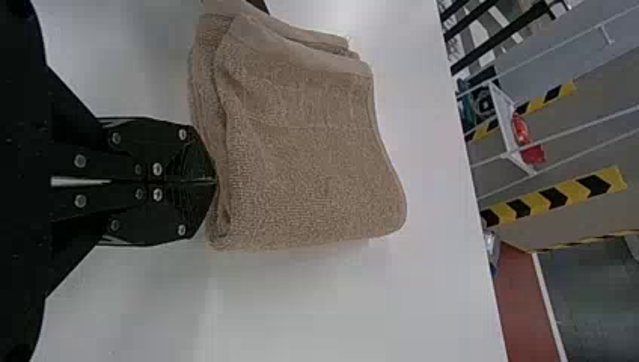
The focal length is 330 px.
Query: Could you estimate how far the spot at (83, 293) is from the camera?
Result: 0.172 m.
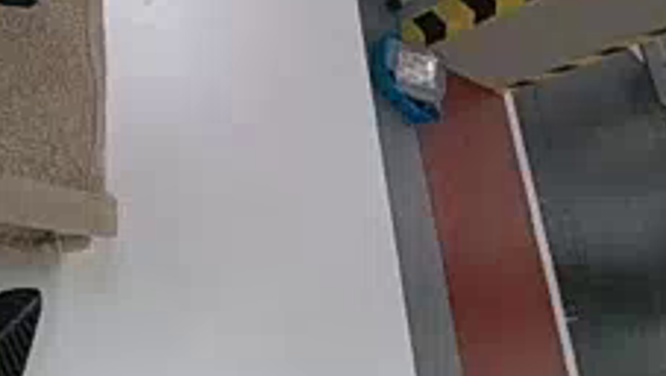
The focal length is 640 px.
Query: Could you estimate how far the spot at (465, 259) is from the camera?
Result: 2.310 m.
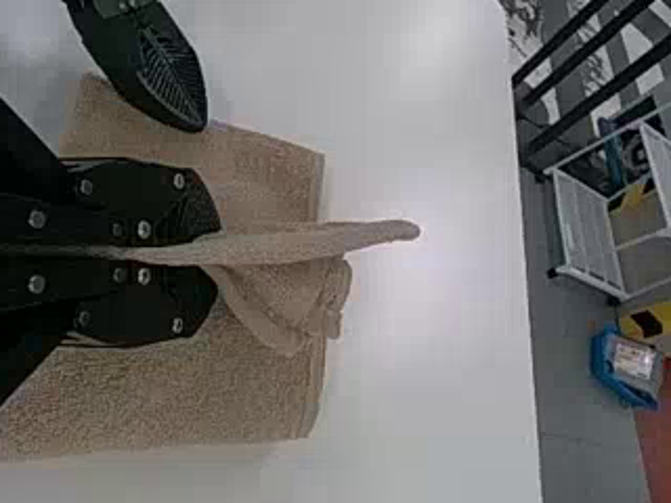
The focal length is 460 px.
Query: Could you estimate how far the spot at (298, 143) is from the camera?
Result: 0.398 m.
